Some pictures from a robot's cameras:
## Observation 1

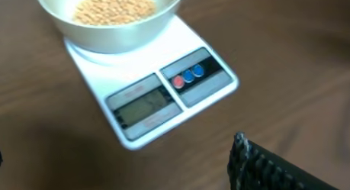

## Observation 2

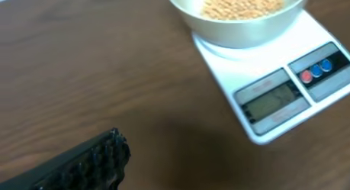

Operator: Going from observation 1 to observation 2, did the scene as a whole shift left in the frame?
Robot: No
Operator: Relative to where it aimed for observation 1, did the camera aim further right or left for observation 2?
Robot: Left
